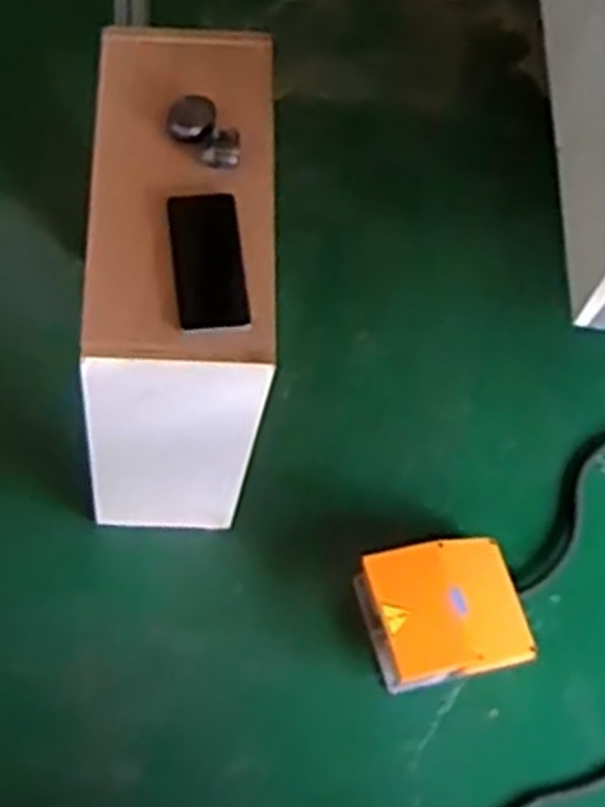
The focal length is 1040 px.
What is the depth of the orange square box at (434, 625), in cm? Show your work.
Opposite edges: (366, 627), (517, 593)
True size ≈ 21.6 cm
Apparent size = √((517 - 366)² + (627 - 593)²) = 155 px
Distance from the camera = focal length × true size / apparent size = 1040 × 21.6 / 155 = 144.9 cm
